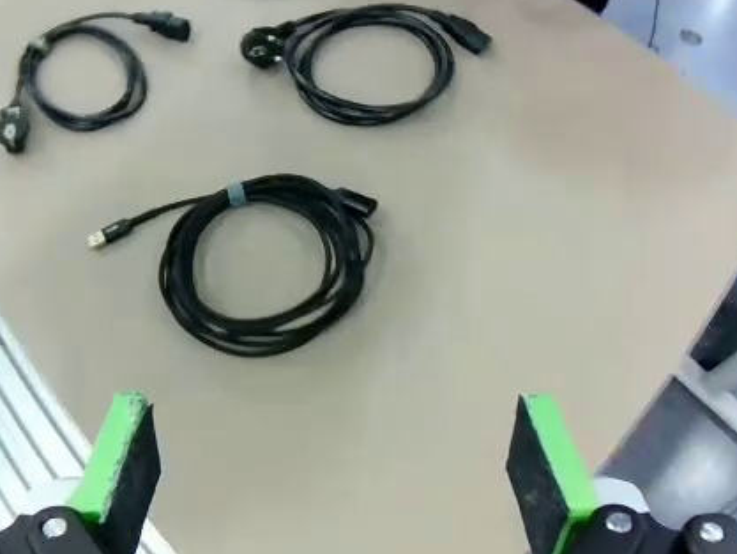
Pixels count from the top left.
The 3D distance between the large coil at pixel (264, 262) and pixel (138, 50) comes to 27.5 centimeters.
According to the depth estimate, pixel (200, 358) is 43.6 centimeters from the camera.
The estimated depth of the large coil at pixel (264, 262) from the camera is 46.7 centimeters.
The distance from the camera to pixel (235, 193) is 47.8 centimeters.
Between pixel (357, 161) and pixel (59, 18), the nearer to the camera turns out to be pixel (357, 161).
